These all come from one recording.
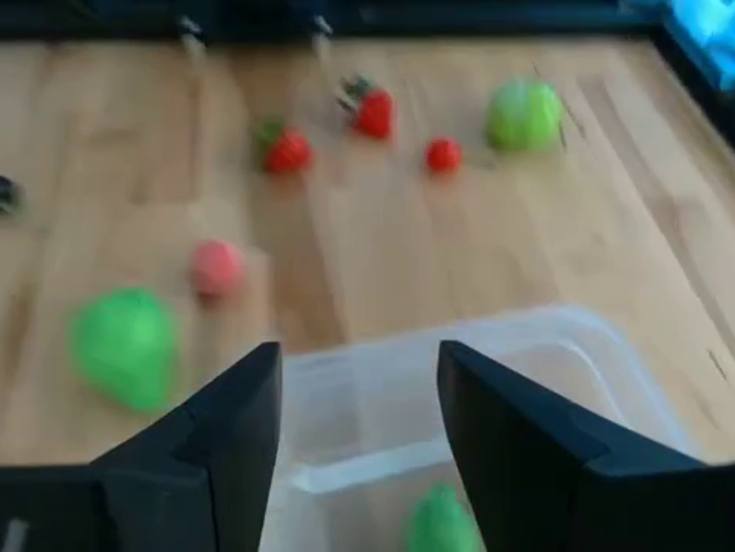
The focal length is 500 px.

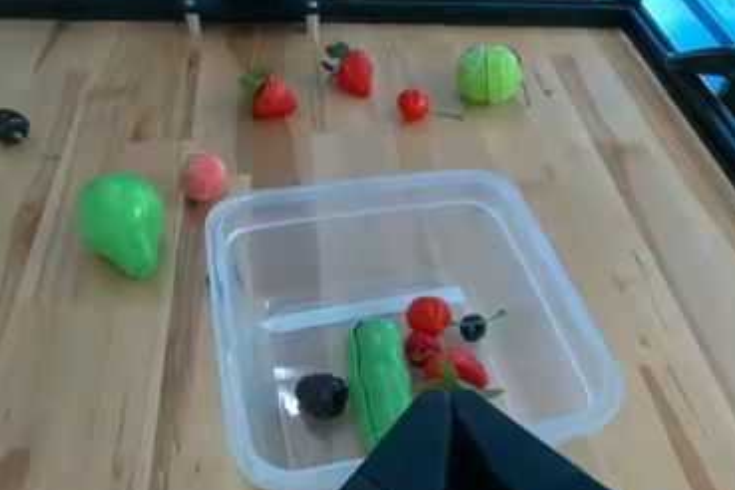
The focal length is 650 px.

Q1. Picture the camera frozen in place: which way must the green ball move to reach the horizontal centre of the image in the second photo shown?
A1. Left.

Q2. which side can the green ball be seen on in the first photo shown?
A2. Left.

